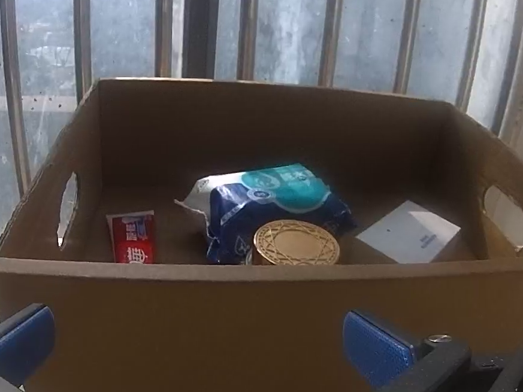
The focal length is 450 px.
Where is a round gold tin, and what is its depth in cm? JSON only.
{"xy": [296, 242], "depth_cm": 29.1}
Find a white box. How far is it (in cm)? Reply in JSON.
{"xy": [407, 232], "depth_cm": 35.9}
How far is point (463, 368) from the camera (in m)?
0.082
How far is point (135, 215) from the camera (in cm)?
40.7
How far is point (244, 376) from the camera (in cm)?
19.9
